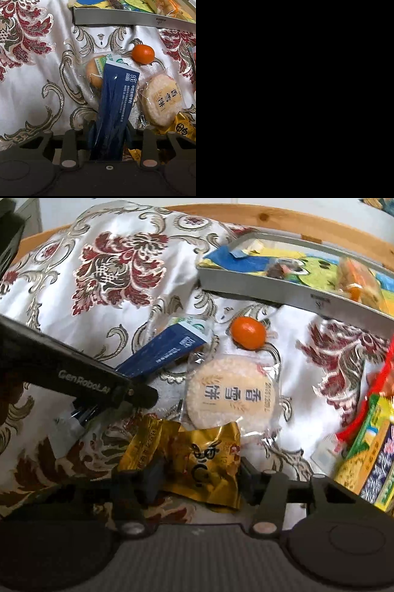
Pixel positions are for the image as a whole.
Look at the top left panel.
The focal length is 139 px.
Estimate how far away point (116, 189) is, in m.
0.045
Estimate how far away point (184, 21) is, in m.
0.241
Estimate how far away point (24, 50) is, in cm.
14.9
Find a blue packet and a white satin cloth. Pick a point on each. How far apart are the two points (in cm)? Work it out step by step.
Blue packet: at (117, 92), depth ≈ 14.4 cm
White satin cloth: at (15, 77), depth ≈ 13.4 cm
Difference across the image ≈ 11.9 cm
Depth difference = 14.4 - 13.4 = 1.0 cm
Straight-line distance = sqrt(difference across the image^2 + depth difference^2) = sqrt(11.9^2 + 1.0^2) = 11.9 cm
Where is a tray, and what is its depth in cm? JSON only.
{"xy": [126, 18], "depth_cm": 23.0}
